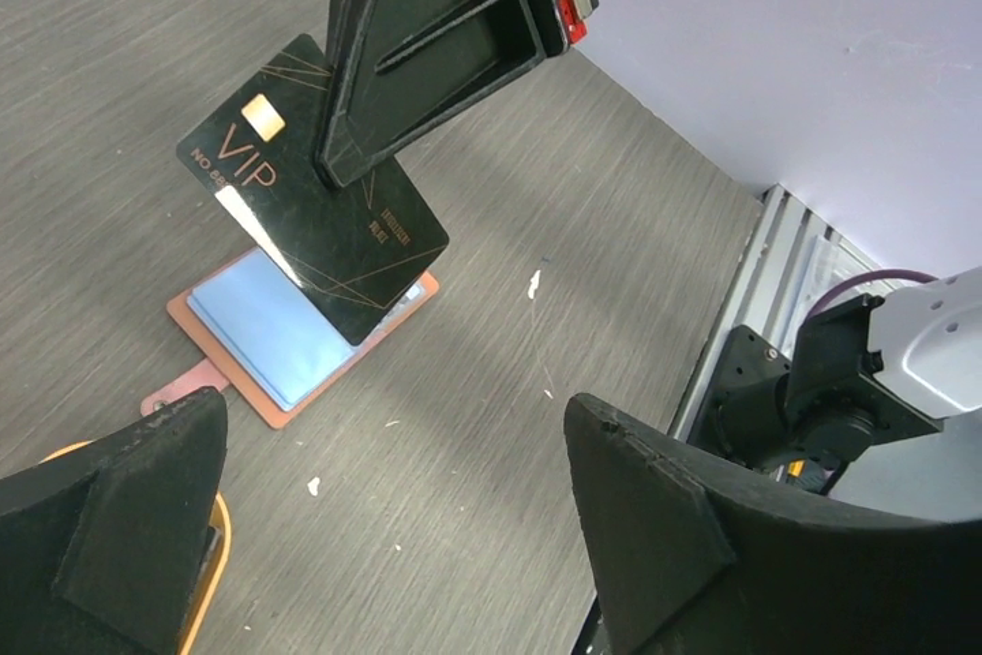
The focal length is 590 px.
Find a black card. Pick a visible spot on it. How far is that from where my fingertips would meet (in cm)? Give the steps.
Where the fingertips would meet: pixel (393, 402), depth ≈ 14.9 cm
Black card: pixel (353, 239), depth ≈ 19.0 cm
Ahead = object depth - fingertip depth = 19.0 - 14.9 = 4.1 cm
Right of the fingertips ≈ -1.3 cm
Down from the fingertips ≈ -4.7 cm
Straight-line distance = sqrt(ahead^2 + right^2 + down^2) = sqrt(4.1^2 + (-1.3)^2 + (-4.7)^2) = 6.4 cm
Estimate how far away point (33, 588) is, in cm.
7.0
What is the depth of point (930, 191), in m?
0.55
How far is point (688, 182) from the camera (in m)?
0.58
